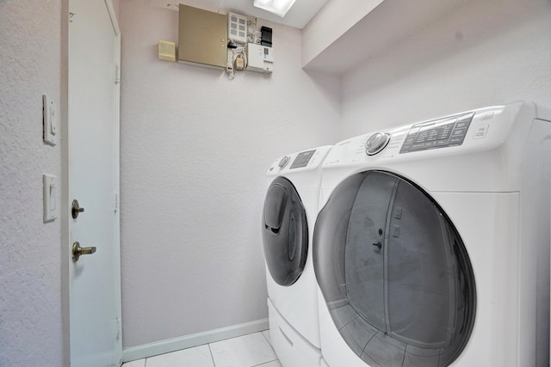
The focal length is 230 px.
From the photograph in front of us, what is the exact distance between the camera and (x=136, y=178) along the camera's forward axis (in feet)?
4.77

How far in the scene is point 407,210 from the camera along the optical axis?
60cm

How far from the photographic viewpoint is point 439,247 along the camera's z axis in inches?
21.0

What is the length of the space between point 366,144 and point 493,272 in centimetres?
44

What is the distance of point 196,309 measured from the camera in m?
1.58

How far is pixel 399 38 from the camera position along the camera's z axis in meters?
1.48

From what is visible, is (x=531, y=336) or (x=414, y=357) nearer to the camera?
(x=531, y=336)

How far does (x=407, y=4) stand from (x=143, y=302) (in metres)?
2.32

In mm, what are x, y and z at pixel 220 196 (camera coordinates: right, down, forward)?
(-395, 93, 1650)

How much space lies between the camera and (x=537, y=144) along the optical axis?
479 mm

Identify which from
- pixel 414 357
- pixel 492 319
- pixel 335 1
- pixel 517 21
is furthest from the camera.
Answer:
pixel 335 1

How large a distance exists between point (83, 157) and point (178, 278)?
1.00m

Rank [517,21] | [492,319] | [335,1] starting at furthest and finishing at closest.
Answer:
[335,1] > [517,21] > [492,319]

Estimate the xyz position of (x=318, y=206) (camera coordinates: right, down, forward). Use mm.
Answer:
(174, 93, 916)

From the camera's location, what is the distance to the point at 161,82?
4.93ft

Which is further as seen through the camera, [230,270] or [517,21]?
[230,270]

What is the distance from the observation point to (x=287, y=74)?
1849 mm

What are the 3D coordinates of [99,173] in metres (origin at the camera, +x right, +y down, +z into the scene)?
(-0.83, -0.05, 1.07)

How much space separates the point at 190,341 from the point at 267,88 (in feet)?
6.22

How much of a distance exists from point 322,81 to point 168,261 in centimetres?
185

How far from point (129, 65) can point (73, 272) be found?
1.27 m

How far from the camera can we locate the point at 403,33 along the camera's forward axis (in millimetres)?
1434

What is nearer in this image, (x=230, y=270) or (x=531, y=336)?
(x=531, y=336)
